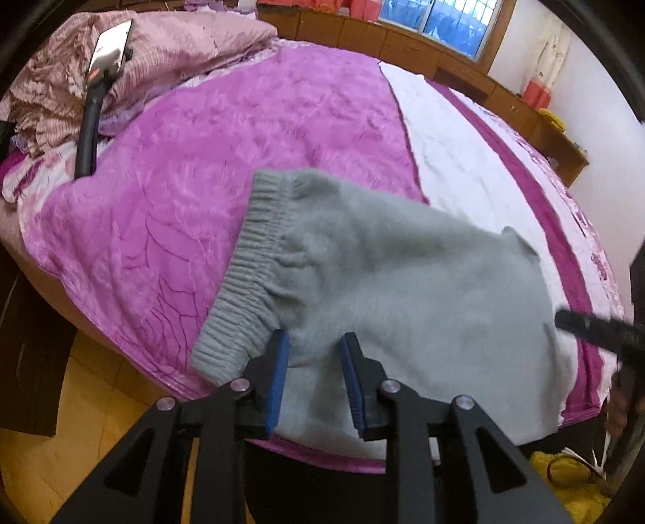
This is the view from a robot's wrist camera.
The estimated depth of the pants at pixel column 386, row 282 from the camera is 142 millimetres.
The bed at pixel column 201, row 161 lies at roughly 193 millimetres from the camera.
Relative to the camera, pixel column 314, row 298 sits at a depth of 124 millimetres.
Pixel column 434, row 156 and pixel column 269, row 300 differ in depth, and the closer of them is pixel column 269, row 300.
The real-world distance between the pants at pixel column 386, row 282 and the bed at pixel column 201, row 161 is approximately 189 millimetres.
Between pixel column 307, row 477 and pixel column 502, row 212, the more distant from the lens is pixel column 502, row 212.
